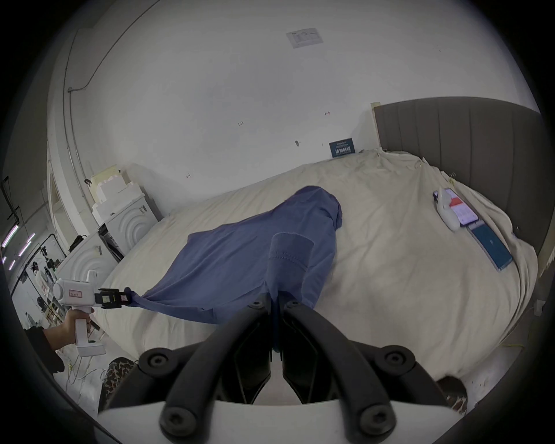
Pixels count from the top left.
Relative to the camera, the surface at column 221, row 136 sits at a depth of 1.111m.
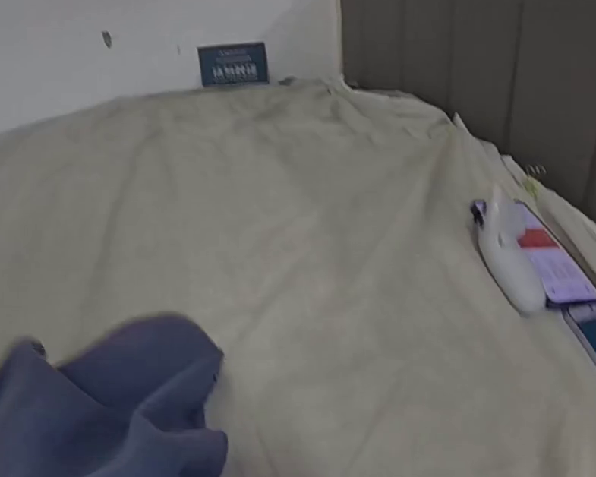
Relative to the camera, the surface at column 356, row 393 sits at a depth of 0.260m.
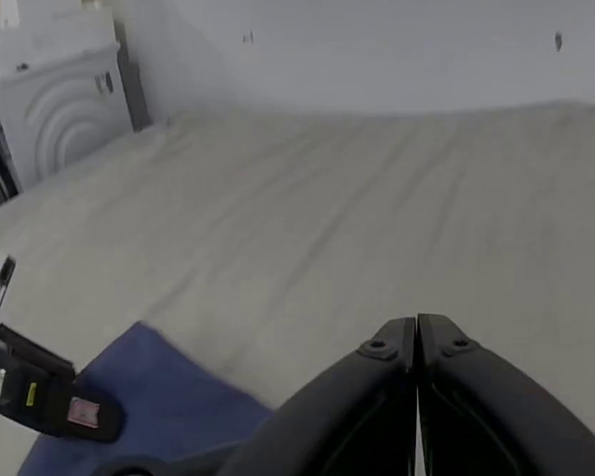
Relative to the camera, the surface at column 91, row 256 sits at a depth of 0.676m.
